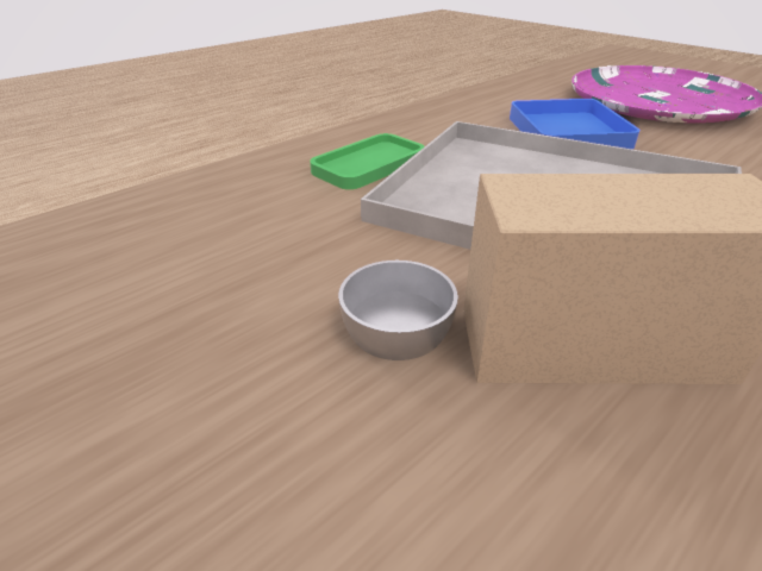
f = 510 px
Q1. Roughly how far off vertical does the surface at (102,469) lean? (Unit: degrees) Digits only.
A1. 90

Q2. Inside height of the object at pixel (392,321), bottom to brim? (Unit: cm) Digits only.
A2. 2

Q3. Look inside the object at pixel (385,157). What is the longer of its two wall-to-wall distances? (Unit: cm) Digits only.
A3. 11

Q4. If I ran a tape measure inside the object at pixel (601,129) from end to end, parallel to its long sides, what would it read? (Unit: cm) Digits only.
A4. 12

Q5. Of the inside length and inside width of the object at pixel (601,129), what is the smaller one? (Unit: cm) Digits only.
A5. 11

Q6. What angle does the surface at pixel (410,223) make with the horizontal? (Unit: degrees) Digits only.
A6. 90

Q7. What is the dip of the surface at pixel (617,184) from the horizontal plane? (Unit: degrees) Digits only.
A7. 0

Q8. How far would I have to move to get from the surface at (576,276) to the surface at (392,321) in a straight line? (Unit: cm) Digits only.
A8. 12

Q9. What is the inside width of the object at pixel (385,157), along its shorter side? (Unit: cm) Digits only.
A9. 6

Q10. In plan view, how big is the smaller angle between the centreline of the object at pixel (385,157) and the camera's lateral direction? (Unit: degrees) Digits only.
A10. 45

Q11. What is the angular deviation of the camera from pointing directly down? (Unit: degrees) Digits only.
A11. 54

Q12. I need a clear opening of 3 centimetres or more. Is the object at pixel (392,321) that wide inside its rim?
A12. Yes.

